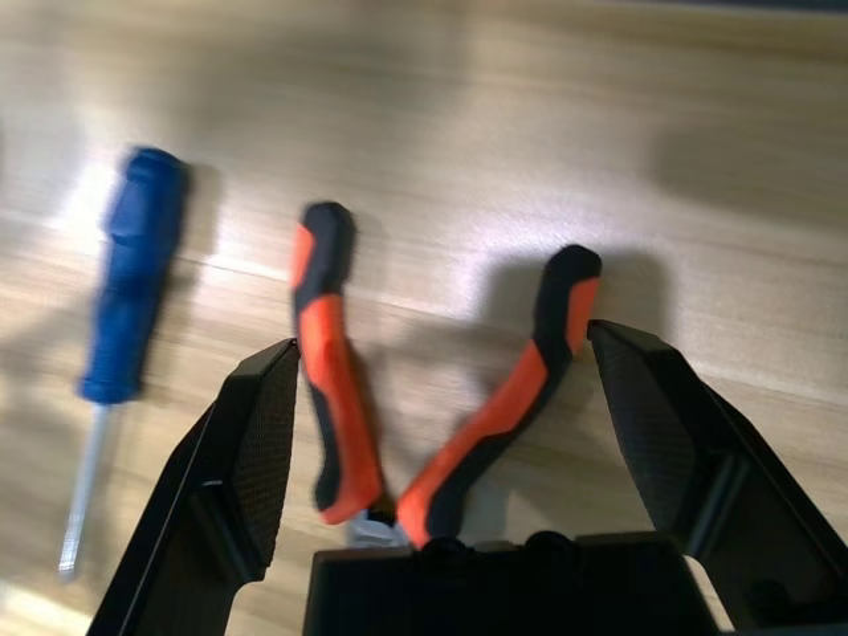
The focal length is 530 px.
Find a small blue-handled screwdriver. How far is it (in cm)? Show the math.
Pixel: (119, 331)
Endpoints: (58, 567), (162, 151)
Size in the image = sqrt((162 - 58)**2 + (567 - 151)**2) = 429 px
True size ~ 15.9 cm
Distance = focal length * true size / size in the image = 530 * 15.9 / 429 = 19.6 cm
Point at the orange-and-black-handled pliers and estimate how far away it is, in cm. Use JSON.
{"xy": [459, 459], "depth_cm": 16.1}
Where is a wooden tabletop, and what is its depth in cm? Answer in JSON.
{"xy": [557, 119], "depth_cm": 17.3}
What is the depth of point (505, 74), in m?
0.175
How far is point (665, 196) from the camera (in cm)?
16.6
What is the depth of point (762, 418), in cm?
16.0
